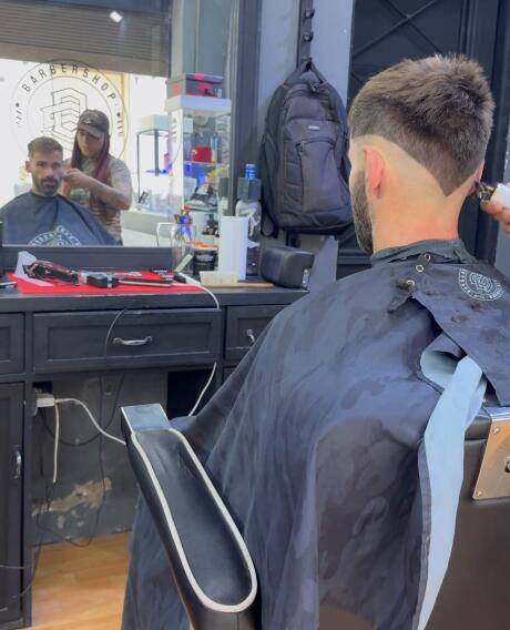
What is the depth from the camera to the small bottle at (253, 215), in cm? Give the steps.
Edge pixels: (248, 164), (247, 275)
Real size across the line of sight ≈ 36.0 cm
Apparent size = sqrt((248 - 247)^2 + (275 - 164)^2) = 111 px
Focal length ≈ 680 px
Depth = focal length * real size / apparent size = 680 * 36.0 / 111 = 220.5 cm
